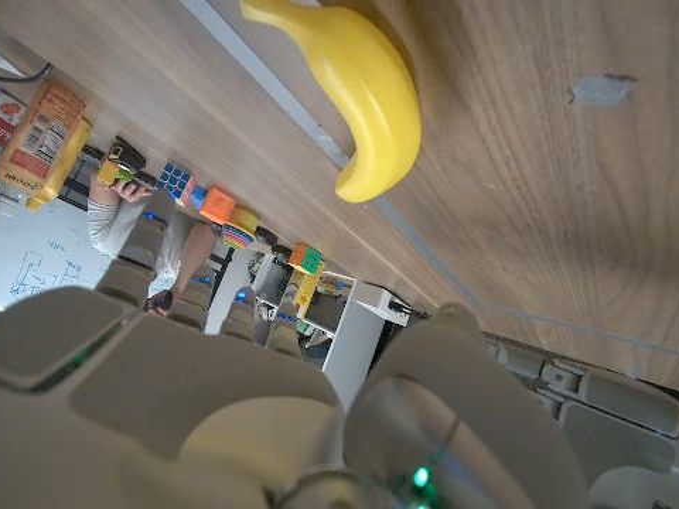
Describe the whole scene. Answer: A tilted view from a robot hand shows a wood-grain tabletop with a curved yellow fruit shape lying on it. Colourful cubes, a bottle and other small items sit along the far edge, and part of a person is visible behind them. Grey robot fingers with a green light fill the lower part of the view.
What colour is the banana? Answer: Bright yellow.
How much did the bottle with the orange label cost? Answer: I can't tell its price from this photo.
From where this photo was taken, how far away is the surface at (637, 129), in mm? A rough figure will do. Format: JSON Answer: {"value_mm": 159}
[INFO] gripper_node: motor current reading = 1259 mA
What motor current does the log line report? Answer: 1259 mA.
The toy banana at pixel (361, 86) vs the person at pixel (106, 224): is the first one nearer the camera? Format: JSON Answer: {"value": true}
